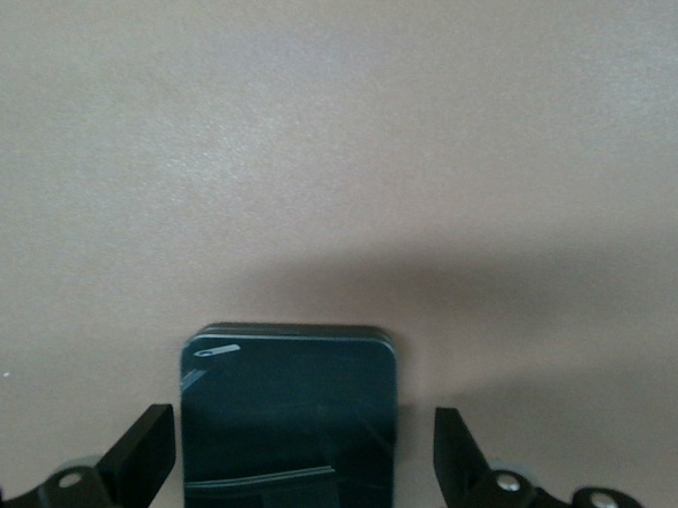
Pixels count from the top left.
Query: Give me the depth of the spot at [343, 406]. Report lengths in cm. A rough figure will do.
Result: Relative to the camera, the spot at [343, 406] sits at a depth of 15 centimetres.
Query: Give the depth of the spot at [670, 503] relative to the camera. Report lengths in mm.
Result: The z-distance from the camera to the spot at [670, 503] is 157 millimetres.
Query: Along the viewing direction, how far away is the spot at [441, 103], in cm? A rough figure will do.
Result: The distance between the lens and the spot at [441, 103] is 15 centimetres.
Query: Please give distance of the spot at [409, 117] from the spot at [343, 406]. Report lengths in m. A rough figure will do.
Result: From the spot at [409, 117] to the spot at [343, 406] it is 0.10 metres.
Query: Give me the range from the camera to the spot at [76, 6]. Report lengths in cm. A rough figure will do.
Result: The range from the camera to the spot at [76, 6] is 16 centimetres.
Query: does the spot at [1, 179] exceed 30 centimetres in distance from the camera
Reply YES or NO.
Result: NO
